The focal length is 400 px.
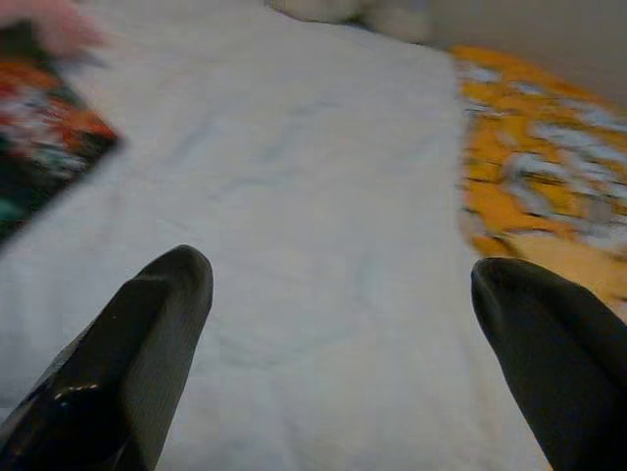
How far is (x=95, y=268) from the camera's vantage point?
32.4 cm

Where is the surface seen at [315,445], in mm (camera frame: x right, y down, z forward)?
(2, 150, 282)

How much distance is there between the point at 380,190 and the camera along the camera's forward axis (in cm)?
50.5

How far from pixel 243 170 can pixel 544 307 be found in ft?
1.380

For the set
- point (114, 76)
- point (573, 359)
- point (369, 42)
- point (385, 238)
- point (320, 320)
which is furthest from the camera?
point (369, 42)

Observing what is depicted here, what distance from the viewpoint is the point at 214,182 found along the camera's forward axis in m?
0.437

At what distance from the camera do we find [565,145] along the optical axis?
0.756 metres

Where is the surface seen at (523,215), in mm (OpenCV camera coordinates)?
(273, -23, 520)

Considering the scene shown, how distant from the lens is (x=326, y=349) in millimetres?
321

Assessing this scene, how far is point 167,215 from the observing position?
0.382 metres

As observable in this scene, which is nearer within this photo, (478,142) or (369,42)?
(478,142)

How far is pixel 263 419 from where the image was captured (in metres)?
0.285

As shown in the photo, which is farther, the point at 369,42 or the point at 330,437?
the point at 369,42

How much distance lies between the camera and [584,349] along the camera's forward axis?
6.4cm

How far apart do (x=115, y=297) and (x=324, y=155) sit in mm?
481

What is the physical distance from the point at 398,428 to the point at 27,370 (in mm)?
269

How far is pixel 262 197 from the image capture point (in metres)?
0.437

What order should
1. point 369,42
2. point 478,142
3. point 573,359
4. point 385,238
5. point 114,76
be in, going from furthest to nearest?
point 369,42
point 478,142
point 114,76
point 385,238
point 573,359

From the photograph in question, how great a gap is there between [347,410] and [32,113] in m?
0.396

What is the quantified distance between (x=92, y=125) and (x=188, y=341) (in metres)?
0.423

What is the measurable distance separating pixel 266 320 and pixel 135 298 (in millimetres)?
263

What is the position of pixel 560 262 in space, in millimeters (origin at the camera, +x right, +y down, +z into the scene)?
(265, 31, 427)

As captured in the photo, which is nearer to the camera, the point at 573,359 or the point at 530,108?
the point at 573,359
